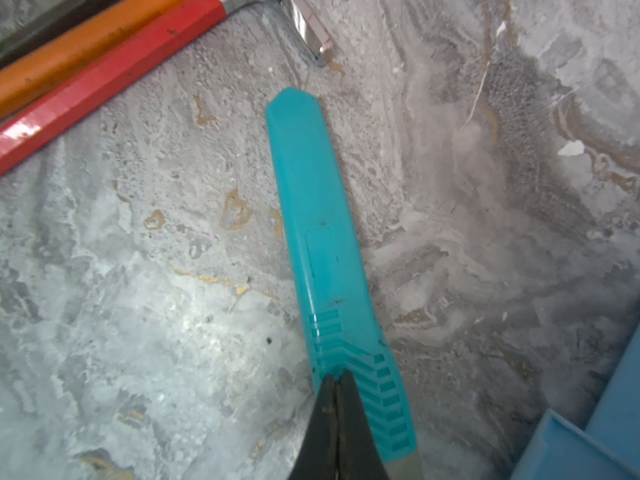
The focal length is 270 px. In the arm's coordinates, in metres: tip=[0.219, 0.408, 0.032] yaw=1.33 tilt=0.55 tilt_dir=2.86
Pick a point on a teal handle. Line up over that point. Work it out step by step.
Teal handle: pixel (326, 249)
Spot straight below the gripper: (328, 366)
Gap right in the picture ~ -0.001 m
Gap up in the picture ~ 0.046 m
Picture right, in the arm's axes = (cos(yaw), sin(yaw)) = (cos(1.33), sin(1.33)) = (0.238, 0.971)
Picture up, in the arm's axes = (-sin(yaw), cos(yaw)) = (-0.971, 0.238)
Move = gap right * picture right + gap up * picture up = -0.001 * (0.238, 0.971) + 0.046 * (-0.971, 0.238) = (-0.045, 0.010) m
Target = tip + move = (0.219, 0.408) + (-0.045, 0.010) = (0.174, 0.418) m
Distance to move = sqrt((-0.045)**2 + 0.010**2) = 0.046 m
Lined up before moving (within 0.02 m)? 0.046 >= 0.02, so no
